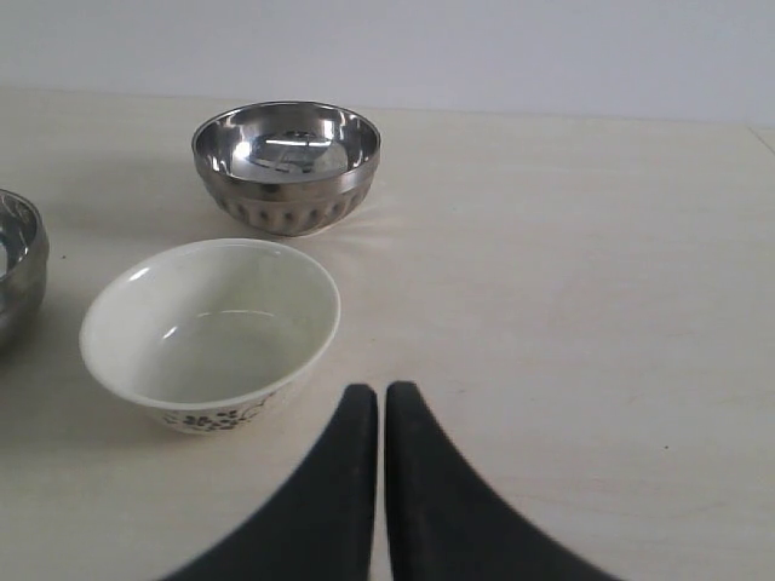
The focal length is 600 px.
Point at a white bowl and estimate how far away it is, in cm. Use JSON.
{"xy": [212, 328], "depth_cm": 36.7}
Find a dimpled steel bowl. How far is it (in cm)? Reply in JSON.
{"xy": [287, 164], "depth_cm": 47.7}
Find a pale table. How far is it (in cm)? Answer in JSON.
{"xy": [581, 279], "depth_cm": 43.1}
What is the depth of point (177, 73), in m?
0.66
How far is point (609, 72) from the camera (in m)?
0.63
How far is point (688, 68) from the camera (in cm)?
62.4
